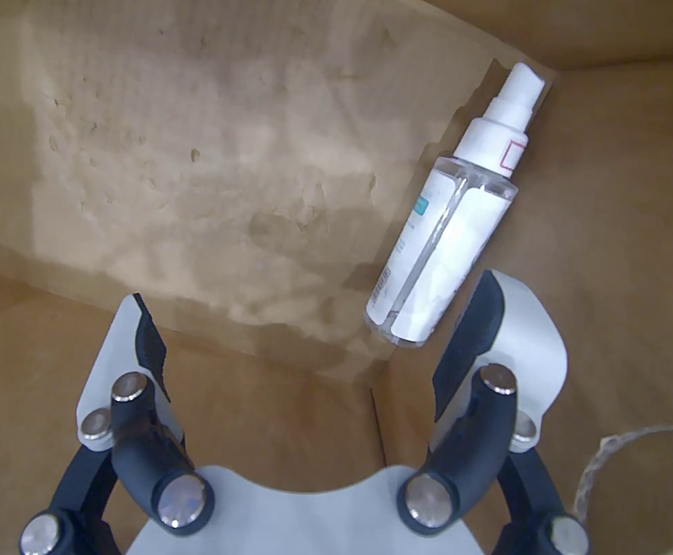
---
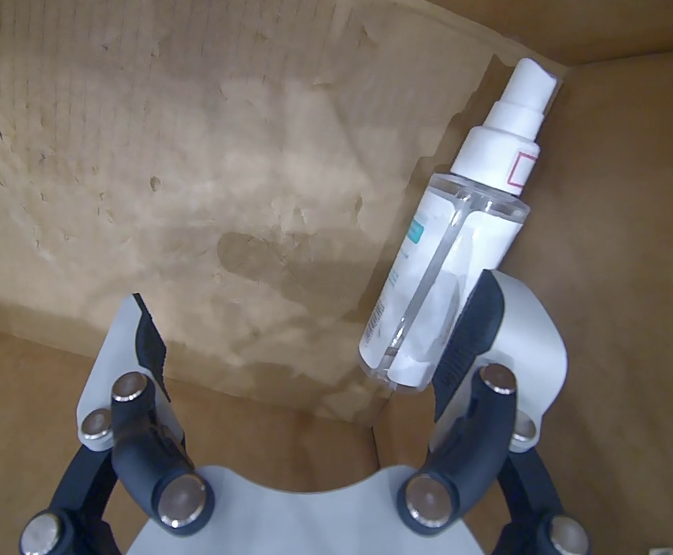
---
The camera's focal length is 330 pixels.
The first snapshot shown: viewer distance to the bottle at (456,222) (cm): 15.2
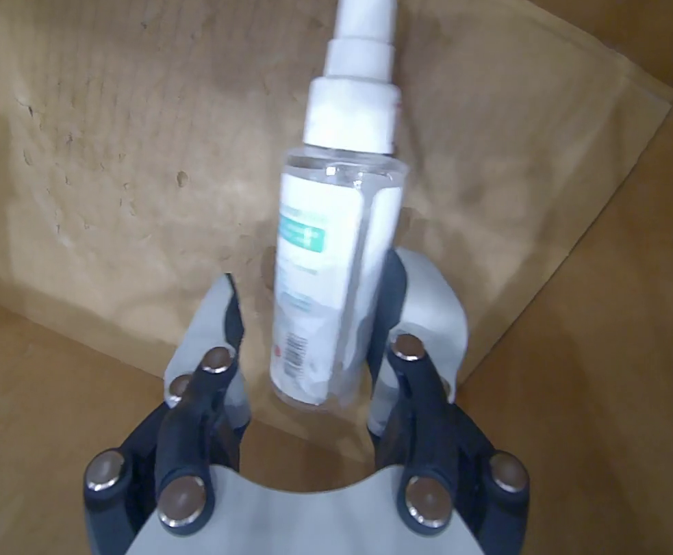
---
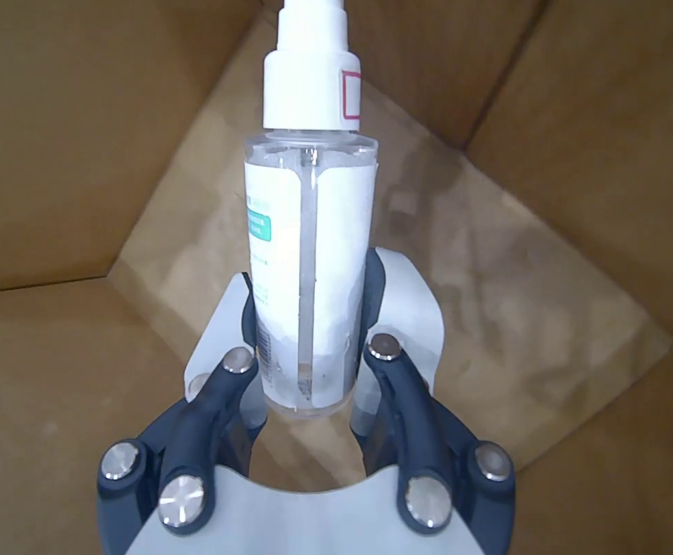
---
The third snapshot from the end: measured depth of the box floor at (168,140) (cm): 14.0
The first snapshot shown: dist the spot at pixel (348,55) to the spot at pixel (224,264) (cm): 13.4
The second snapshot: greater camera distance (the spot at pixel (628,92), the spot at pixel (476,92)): spot at pixel (476,92)
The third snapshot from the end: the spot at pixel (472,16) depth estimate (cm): 11.8
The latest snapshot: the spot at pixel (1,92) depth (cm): 10.7
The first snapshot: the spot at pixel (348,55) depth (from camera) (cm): 14.8
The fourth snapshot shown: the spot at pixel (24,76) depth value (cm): 10.9
